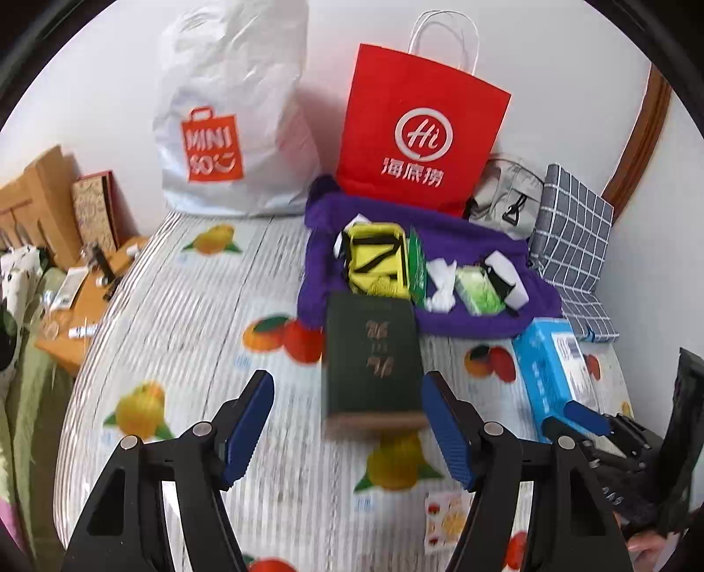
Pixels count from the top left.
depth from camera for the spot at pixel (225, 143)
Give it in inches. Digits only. 9.7
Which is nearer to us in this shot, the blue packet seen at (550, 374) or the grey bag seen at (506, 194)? blue packet
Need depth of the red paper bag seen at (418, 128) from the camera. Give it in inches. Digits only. 12.3
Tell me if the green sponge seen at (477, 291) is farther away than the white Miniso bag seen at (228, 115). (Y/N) Y.
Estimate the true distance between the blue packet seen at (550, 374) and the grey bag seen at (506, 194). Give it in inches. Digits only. 13.0
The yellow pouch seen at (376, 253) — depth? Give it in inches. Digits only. 12.5
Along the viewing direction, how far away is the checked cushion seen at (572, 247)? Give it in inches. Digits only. 14.7
